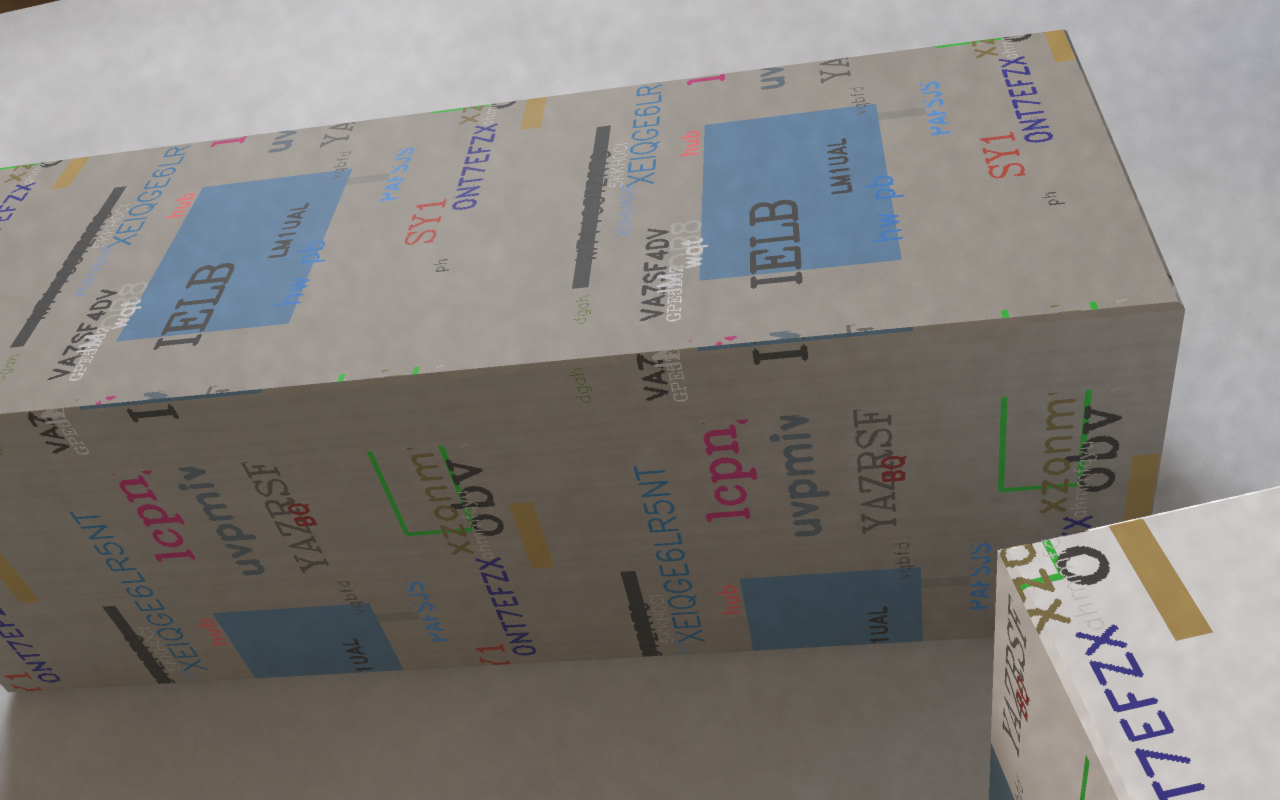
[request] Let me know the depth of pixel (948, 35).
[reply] 0.369 m
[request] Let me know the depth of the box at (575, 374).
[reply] 0.176 m
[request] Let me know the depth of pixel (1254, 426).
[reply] 0.238 m
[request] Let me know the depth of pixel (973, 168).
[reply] 0.192 m
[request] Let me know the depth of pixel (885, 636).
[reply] 0.214 m
